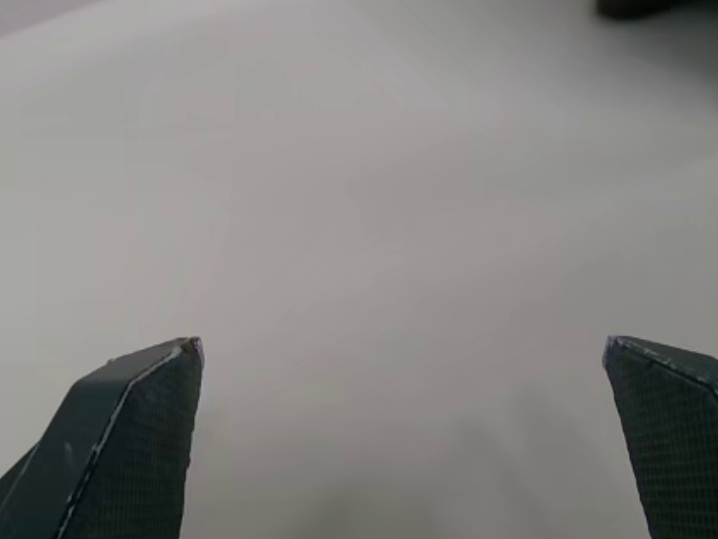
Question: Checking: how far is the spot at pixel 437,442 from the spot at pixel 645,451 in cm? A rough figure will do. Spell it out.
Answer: four centimetres

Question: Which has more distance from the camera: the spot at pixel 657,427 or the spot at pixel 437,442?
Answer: the spot at pixel 437,442

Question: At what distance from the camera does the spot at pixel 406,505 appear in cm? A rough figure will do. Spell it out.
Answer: eleven centimetres

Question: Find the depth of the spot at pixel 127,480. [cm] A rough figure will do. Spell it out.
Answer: seven centimetres

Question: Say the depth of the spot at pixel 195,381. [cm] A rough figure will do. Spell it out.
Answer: ten centimetres

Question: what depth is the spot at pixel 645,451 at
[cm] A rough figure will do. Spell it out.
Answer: nine centimetres

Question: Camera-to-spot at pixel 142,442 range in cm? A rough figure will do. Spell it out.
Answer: seven centimetres

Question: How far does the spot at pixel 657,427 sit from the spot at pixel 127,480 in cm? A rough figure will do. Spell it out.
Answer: seven centimetres

